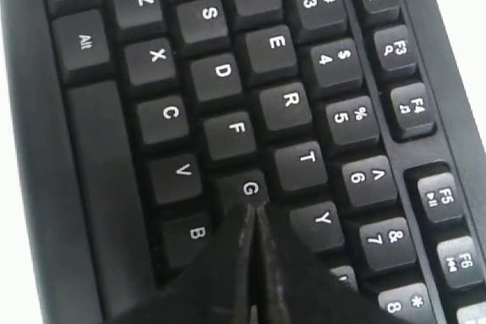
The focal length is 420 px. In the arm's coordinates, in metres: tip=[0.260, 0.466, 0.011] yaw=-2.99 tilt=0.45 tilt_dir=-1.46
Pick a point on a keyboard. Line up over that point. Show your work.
Keyboard: at (186, 88)
Going straight down, the gripper lands at: (255, 254)
Offset right in the picture ≈ -0.023 m
Offset up in the picture ≈ 0.050 m
Picture right, in the arm's axes = (cos(yaw), sin(yaw)) = (cos(-2.99), sin(-2.99)) = (-0.989, -0.151)
Picture up, in the arm's axes = (-sin(yaw), cos(yaw)) = (0.151, -0.989)
Move = offset right × picture right + offset up × picture up = -0.023 × (-0.989, -0.151) + 0.050 × (0.151, -0.989) = (0.030, -0.046) m
Target = tip + move = (0.260, 0.466) + (0.030, -0.046) = (0.290, 0.420) m
Length of the move = √(0.030² + (-0.046)²) = 0.055 m
Lined up before moving (within 0.02 m)? 0.055 ≥ 0.02, so no
